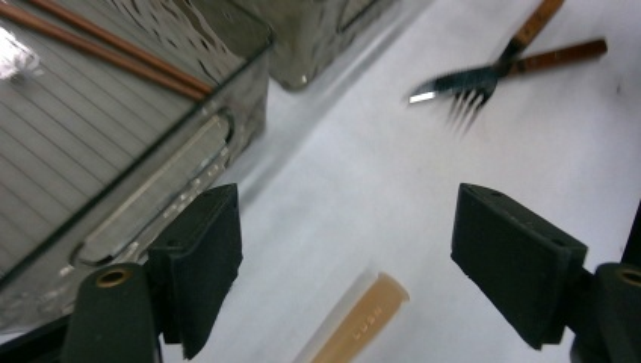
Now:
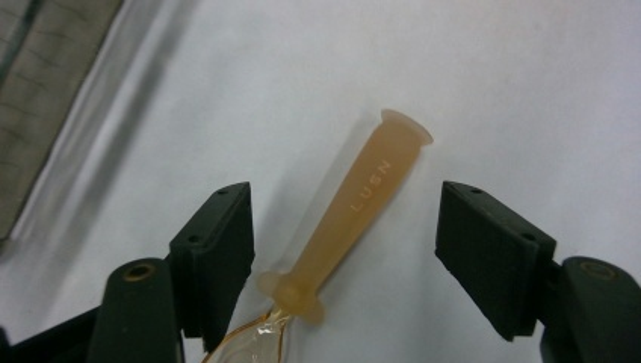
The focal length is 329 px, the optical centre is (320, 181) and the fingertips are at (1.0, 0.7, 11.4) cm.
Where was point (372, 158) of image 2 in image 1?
[370, 303]
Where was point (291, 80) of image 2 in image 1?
[323, 237]
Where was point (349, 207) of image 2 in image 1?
[351, 334]
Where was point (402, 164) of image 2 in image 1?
[388, 312]
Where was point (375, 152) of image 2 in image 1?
[372, 299]
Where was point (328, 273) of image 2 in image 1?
out of view
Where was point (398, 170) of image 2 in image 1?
[385, 316]
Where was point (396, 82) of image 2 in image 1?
[390, 254]
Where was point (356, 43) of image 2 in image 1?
[368, 223]
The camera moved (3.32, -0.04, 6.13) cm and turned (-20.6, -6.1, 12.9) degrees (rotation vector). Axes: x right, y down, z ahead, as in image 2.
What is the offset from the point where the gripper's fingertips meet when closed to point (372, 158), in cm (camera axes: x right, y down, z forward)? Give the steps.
Same point in image 1: (370, 303)
Lens distortion: small
Corrected for the turn = (370, 303) rotated by (20.6, 6.1, -12.9) degrees = (415, 164)
Shift in x = 415 − 372 = 43 px
Pixels from centre = 415 − 320 = 95 px
Depth = (focal length × move right − pixels from centre × move ahead) / shift = (329 × 3.32 − 95 × 6.13) / 43 = (1092.28 − 582.35) / 43 = 509.93 / 43 = 11.9 cm
Right of the camera = (x − centre x) × depth / focal length = (372 − 320) × 11.9 / 329 = 1.9 cm
Down from the camera = (y − centre y) × depth / focal length = (158 − 181) × 11.9 / 329 = -0.8 cm
Offset = (right, down, depth) − fingertips = (1.9, -0.8, 11.9) − (1.0, 0.7, 11.4) = (0.9, -1.5, 0.5) cm
Between the fingers? maybe
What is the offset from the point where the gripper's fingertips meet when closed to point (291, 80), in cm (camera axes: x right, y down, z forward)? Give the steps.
Same point in image 1: (323, 237)
Lens distortion: small
Corrected for the turn = (323, 237) rotated by (20.6, 6.1, -12.9) degrees = (357, 112)
Shift in x = 357 − 291 = 66 px
Pixels from centre = 357 − 320 = 37 px
Depth = (focal length × move right − pixels from centre × move ahead) / shift = (329 × 3.32 − 37 × 6.13) / 66 = (1092.28 − 226.81) / 66 = 865.47 / 66 = 13.1 cm
Right of the camera = (x − centre x) × depth / focal length = (291 − 320) × 13.1 / 329 = -1.2 cm
Down from the camera = (y − centre y) × depth / focal length = (80 − 181) × 13.1 / 329 = -4.0 cm
Offset = (right, down, depth) − fingertips = (-1.2, -4.0, 13.1) − (1.0, 0.7, 11.4) = (-2.2, -4.7, 1.7) cm
Between the fingers? no
